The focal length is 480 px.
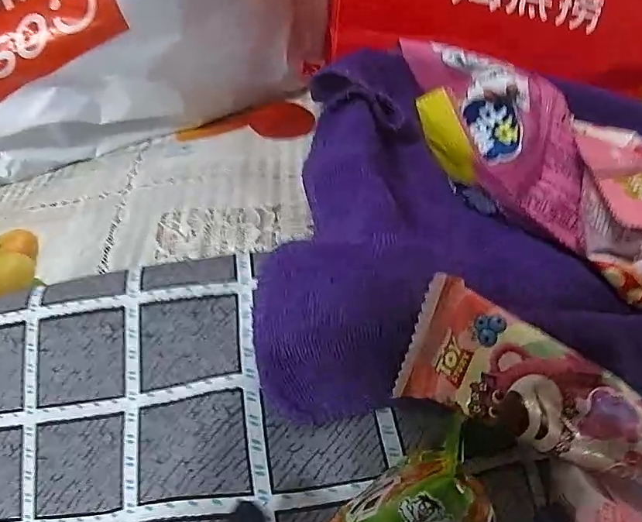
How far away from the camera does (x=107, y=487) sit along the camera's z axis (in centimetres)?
12.6

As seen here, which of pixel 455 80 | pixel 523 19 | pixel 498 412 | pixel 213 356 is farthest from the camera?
pixel 523 19

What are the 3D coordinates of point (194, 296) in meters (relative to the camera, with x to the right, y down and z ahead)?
(-0.046, 0.011, 0.171)

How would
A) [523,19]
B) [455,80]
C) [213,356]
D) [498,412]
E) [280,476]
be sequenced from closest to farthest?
[498,412], [280,476], [213,356], [455,80], [523,19]

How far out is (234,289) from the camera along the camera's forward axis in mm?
173

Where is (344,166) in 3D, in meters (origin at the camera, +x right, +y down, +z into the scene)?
(0.008, -0.037, 0.183)

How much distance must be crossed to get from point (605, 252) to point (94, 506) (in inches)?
8.05

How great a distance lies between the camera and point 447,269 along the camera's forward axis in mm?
157

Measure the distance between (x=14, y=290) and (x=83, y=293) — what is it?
55 mm

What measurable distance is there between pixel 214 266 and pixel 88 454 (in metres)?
0.08

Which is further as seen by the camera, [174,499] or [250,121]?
[250,121]

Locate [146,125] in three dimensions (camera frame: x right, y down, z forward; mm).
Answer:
(-103, -84, 262)

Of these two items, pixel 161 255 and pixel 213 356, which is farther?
pixel 161 255

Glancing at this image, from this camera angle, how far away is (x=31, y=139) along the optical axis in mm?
240

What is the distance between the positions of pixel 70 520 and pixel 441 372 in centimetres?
12.3

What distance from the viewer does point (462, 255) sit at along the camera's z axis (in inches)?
6.95

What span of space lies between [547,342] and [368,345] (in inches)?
1.95

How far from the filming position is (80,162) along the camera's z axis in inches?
10.27

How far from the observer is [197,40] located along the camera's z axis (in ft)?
0.76

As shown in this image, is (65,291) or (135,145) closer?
(65,291)

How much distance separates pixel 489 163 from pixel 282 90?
16.7cm

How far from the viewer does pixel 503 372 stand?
0.11 m

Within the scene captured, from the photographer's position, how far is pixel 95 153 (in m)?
0.26
